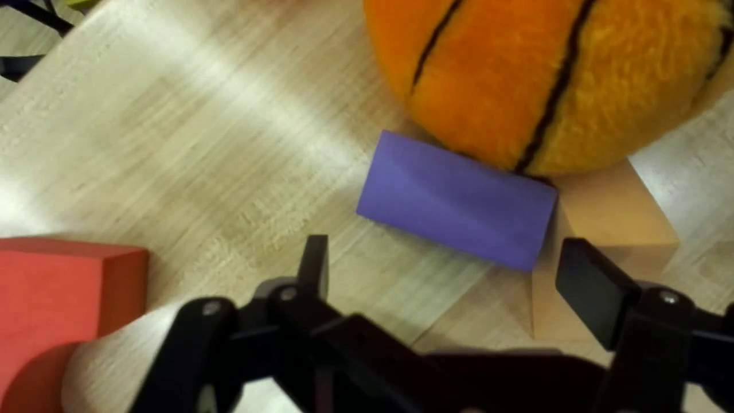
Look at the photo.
> If you stretched a string from the tan block at [613, 212] straight to the purple block at [459, 201], how long would it be? Use centimetres.
5.7
> Does the purple block at [459, 201] lie farther from the camera than the spot at pixel [346, 323]?
Yes.
> In three-dimensional space, how far apart are the spot at pixel [346, 323] and the spot at pixel [316, 209]? Use centimetres.
12.6
> Depth check: which is nearer the camera, the tan block at [613, 212] or the spot at pixel [316, 209]?
tan block at [613, 212]
> Estimate the distance that separates the spot at pixel [80, 396] and the spot at pixel [416, 193]. Use centimetres.
20.4
